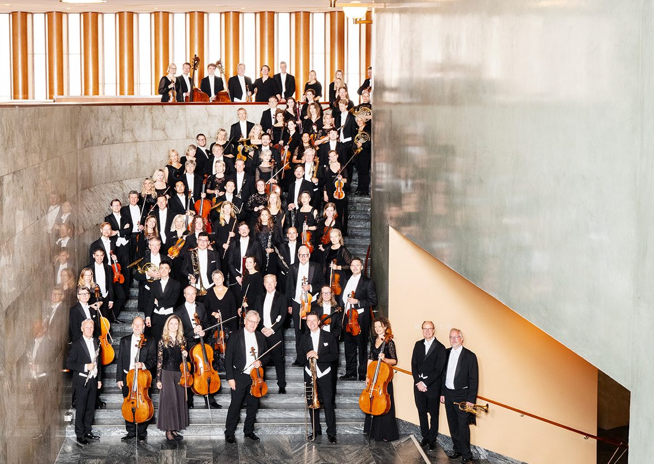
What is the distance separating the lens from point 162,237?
34.1 ft

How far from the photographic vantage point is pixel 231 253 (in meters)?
9.66

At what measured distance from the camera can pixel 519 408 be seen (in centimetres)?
877

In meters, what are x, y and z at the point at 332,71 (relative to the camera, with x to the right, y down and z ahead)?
(0.12, -3.53, 18.69)

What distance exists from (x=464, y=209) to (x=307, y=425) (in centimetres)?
404

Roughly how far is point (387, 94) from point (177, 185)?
9.91 ft

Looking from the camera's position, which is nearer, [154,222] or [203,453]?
[203,453]

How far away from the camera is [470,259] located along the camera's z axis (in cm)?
566

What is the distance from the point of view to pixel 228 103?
13750 mm

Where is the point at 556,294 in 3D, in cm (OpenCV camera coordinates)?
(110, 30, 407)

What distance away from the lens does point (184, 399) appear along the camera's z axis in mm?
8693

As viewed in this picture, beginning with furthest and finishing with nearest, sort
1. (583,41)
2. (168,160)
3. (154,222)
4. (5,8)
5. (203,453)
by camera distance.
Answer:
(5,8), (168,160), (154,222), (203,453), (583,41)

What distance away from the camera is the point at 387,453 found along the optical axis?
8660mm

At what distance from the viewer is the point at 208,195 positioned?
1125 cm

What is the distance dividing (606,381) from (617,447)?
307 centimetres

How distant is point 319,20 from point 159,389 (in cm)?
1166

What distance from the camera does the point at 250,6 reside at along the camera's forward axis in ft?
56.4

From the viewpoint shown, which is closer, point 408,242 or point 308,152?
point 408,242

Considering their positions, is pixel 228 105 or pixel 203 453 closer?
pixel 203 453

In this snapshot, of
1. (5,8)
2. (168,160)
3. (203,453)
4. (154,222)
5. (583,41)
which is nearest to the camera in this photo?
(583,41)

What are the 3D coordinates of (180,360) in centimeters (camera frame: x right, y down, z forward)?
(-148, 130, 853)

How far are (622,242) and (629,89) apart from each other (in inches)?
23.7

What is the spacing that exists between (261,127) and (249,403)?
16.9 feet
